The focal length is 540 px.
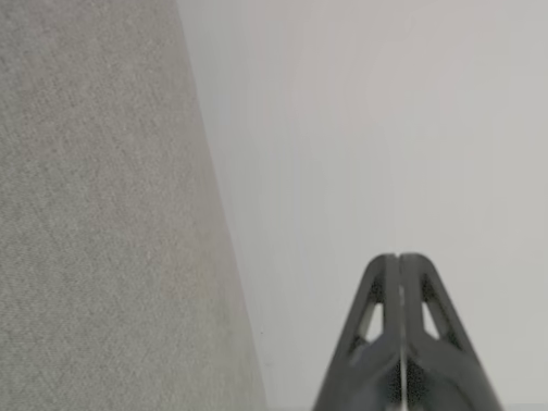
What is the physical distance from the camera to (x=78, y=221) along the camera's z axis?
0.854 feet

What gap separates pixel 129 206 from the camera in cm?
30.2

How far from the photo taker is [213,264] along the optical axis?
1.400 ft

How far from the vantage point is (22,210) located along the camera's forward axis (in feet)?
0.75

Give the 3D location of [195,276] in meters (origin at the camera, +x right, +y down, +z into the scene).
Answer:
(-0.050, 0.047, 0.385)

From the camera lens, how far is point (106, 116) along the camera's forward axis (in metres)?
0.28

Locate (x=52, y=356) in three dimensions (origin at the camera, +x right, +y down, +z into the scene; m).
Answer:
(-0.087, 0.060, 0.244)

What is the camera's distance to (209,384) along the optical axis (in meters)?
0.40

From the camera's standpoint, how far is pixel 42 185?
0.24 meters

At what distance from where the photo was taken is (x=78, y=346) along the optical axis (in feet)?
0.85

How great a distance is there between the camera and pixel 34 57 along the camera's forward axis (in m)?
0.23

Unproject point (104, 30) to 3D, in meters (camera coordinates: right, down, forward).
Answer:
(-0.080, -0.085, 0.283)
